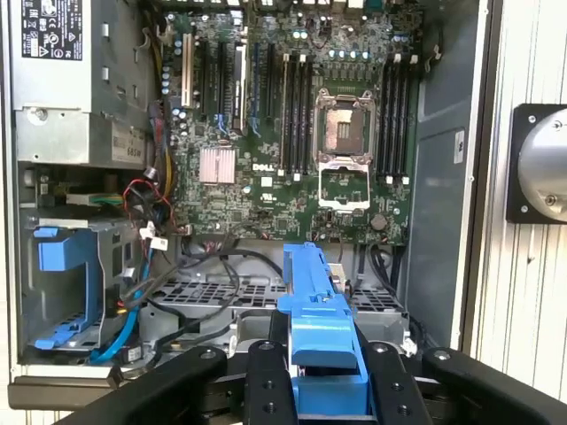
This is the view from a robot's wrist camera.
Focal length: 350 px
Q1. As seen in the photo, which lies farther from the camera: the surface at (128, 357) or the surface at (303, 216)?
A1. The surface at (303, 216)

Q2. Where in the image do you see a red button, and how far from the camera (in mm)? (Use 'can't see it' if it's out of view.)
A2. can't see it

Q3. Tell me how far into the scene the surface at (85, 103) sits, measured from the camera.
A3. About 293 mm

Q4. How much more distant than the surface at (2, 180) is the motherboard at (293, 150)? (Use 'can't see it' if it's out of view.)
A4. About 145 mm

